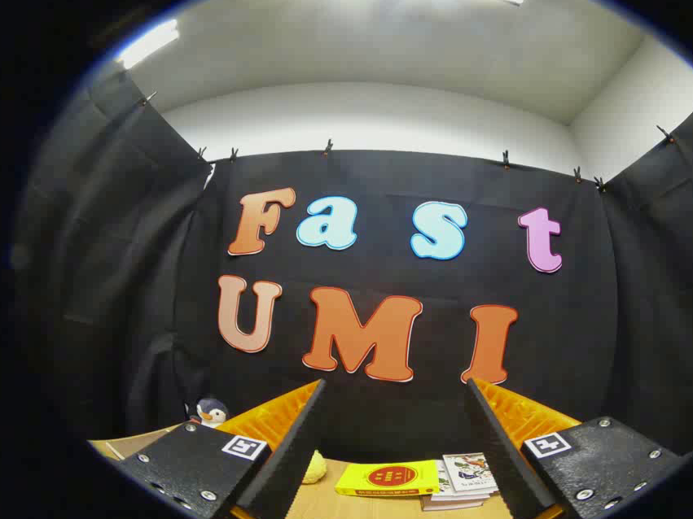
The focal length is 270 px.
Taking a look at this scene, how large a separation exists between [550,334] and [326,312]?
81.7 cm

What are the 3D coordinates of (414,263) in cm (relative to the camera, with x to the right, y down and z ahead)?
(23.3, 1.7, 89.5)

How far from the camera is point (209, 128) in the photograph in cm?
201.0

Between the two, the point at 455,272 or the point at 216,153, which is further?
the point at 216,153

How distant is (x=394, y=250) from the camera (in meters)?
0.93

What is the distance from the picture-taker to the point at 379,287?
889 mm

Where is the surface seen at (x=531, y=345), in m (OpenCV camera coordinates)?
(0.627, 0.343, 0.717)

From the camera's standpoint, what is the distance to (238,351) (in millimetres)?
939

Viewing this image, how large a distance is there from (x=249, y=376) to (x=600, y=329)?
1422 millimetres

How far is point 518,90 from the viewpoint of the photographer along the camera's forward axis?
1.66m

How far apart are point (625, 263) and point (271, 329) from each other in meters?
1.57

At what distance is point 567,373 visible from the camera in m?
0.65

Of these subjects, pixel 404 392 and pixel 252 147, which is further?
pixel 252 147

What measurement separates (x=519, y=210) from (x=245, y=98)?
2768 mm

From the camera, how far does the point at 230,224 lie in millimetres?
1188

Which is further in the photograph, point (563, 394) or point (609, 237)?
point (609, 237)

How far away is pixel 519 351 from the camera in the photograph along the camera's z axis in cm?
72.0

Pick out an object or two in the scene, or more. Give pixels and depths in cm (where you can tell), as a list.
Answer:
- toy penguin (211, 412): 60.6 cm
- yellow book (387, 479)
